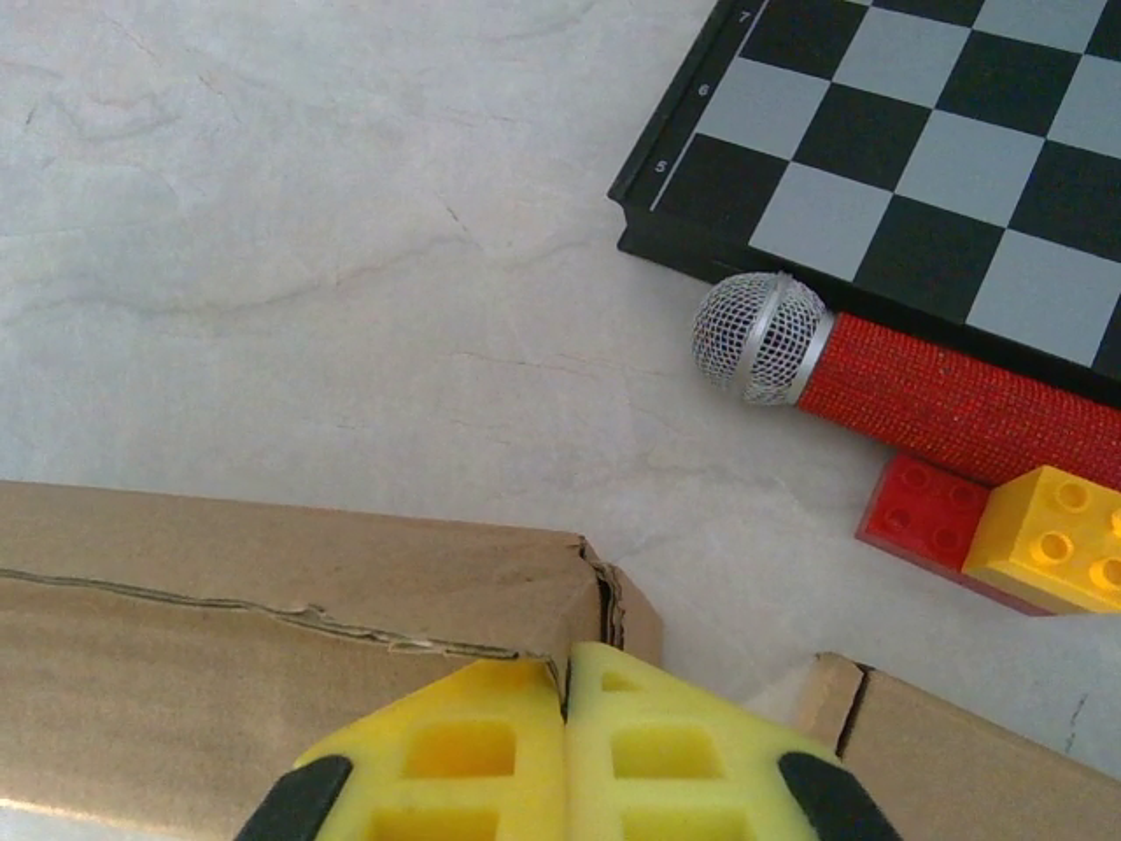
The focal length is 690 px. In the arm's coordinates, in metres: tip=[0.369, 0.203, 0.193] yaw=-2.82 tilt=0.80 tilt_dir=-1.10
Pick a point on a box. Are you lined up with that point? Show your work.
Box: pixel (948, 775)
Going straight down, the gripper lands at: (634, 668)
Offset right in the picture: about 0.089 m
Offset up in the picture: about -0.027 m
Picture right, in the arm's axes = (cos(yaw), sin(yaw)) = (cos(-2.82), sin(-2.82)) = (-0.949, -0.316)
Picture up, in the arm's axes = (-sin(yaw), cos(yaw)) = (0.316, -0.949)
Move = offset right * picture right + offset up * picture up = 0.089 * (-0.949, -0.316) + (-0.027) * (0.316, -0.949) = (-0.093, -0.003) m
Goal = tip + move = (0.369, 0.203) + (-0.093, -0.003) = (0.276, 0.200) m
Length of the move = sqrt((-0.093)^2 + (-0.003)^2) = 0.093 m
Lined up (within 0.02 m)? 0.093 >= 0.02, so no
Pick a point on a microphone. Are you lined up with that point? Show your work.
Microphone: pixel (768, 342)
Going straight down, the gripper lands at: (634, 668)
Offset right in the picture: about 0.054 m
Offset up in the picture: about 0.108 m
Picture right, in the arm's axes = (cos(yaw), sin(yaw)) = (cos(-2.82), sin(-2.82)) = (-0.949, -0.316)
Picture up, in the arm's axes = (-sin(yaw), cos(yaw)) = (0.316, -0.949)
Move = offset right * picture right + offset up * picture up = 0.054 * (-0.949, -0.316) + 0.108 * (0.316, -0.949) = (-0.017, -0.120) m
Goal = tip + move = (0.369, 0.203) + (-0.017, -0.120) = (0.352, 0.083) m
Length of the move = sqrt((-0.017)^2 + (-0.120)^2) = 0.121 m
Lined up (within 0.02 m)? 0.121 >= 0.02, so no
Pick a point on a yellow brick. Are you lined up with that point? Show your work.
Yellow brick: pixel (1044, 547)
Going straight down, the gripper lands at: (634, 668)
Offset right in the picture: about 0.122 m
Offset up in the picture: about 0.033 m
Picture right, in the arm's axes = (cos(yaw), sin(yaw)) = (cos(-2.82), sin(-2.82)) = (-0.949, -0.316)
Picture up, in the arm's axes = (-sin(yaw), cos(yaw)) = (0.316, -0.949)
Move = offset right * picture right + offset up * picture up = 0.122 * (-0.949, -0.316) + 0.033 * (0.316, -0.949) = (-0.105, -0.070) m
Goal = tip + move = (0.369, 0.203) + (-0.105, -0.070) = (0.264, 0.133) m
Length of the move = sqrt((-0.105)^2 + (-0.070)^2) = 0.126 m
Lined up (within 0.02 m)? 0.126 >= 0.02, so no
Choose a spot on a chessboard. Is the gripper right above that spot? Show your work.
Chessboard: pixel (913, 156)
Going straight down, the gripper lands at: (634, 668)
Offset right in the picture: about 0.115 m
Offset up in the picture: about 0.181 m
Picture right, in the arm's axes = (cos(yaw), sin(yaw)) = (cos(-2.82), sin(-2.82)) = (-0.949, -0.316)
Picture up, in the arm's axes = (-sin(yaw), cos(yaw)) = (0.316, -0.949)
Move = offset right * picture right + offset up * picture up = 0.115 * (-0.949, -0.316) + 0.181 * (0.316, -0.949) = (-0.052, -0.208) m
Goal = tip + move = (0.369, 0.203) + (-0.052, -0.208) = (0.317, -0.005) m
Length of the move = sqrt((-0.052)^2 + (-0.208)^2) = 0.214 m
Lined up (within 0.02 m)? 0.214 >= 0.02, so no
